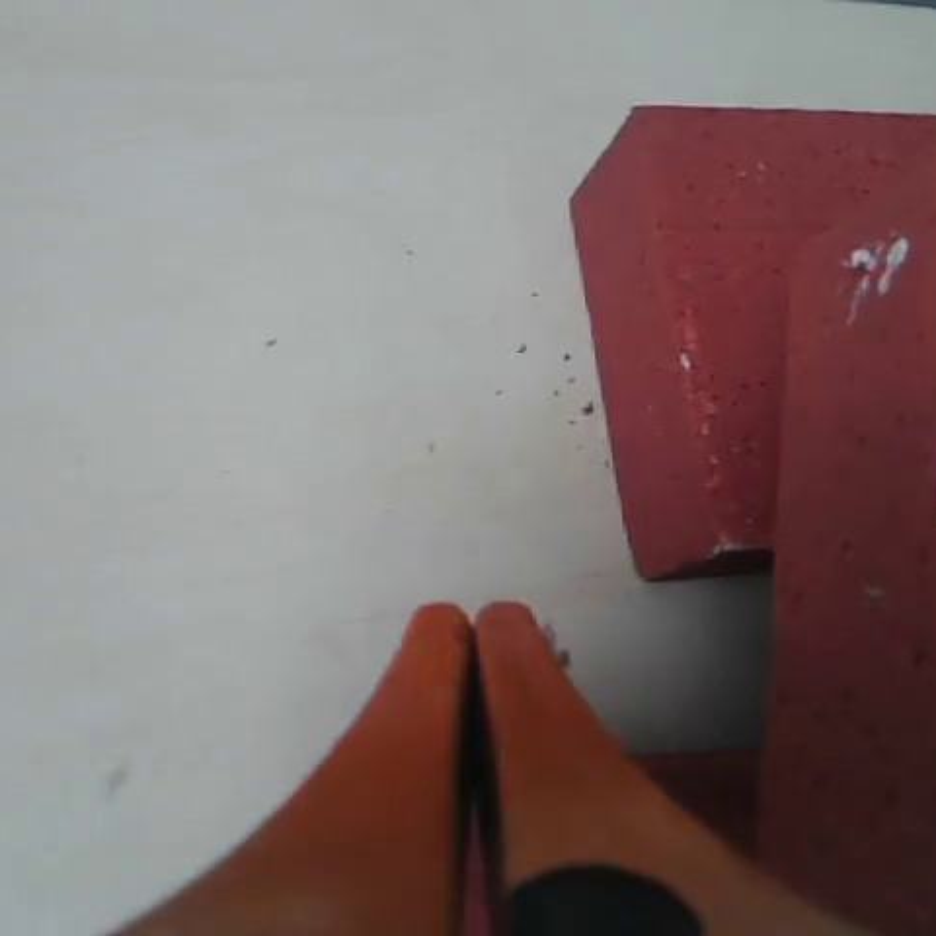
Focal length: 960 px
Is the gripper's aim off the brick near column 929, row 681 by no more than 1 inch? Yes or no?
No
